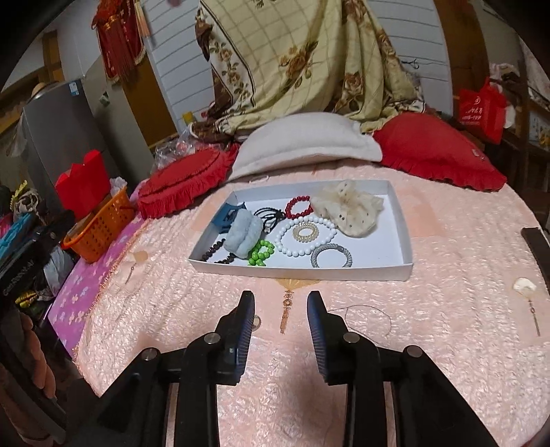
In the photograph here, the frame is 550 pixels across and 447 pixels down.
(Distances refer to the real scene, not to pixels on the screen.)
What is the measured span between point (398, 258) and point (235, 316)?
0.26 meters

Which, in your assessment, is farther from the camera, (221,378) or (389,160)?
(389,160)

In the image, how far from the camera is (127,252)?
1.591 feet

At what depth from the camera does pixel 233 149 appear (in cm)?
56.5

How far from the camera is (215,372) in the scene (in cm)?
6.1

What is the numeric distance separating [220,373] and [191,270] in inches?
13.06

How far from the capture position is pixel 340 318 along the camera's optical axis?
93mm

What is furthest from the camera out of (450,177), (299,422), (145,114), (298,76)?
(145,114)

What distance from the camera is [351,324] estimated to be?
8.79 inches

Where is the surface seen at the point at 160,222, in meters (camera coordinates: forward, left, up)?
(0.539, 0.333, 0.062)

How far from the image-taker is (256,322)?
25.6 cm

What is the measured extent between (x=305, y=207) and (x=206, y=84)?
117.9 centimetres

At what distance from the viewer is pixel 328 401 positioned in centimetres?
16.7

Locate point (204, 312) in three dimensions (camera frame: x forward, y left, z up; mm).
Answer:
(288, 106, -100)

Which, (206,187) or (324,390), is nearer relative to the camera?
(324,390)

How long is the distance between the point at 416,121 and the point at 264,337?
64.6 centimetres

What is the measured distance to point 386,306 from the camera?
22.6 cm
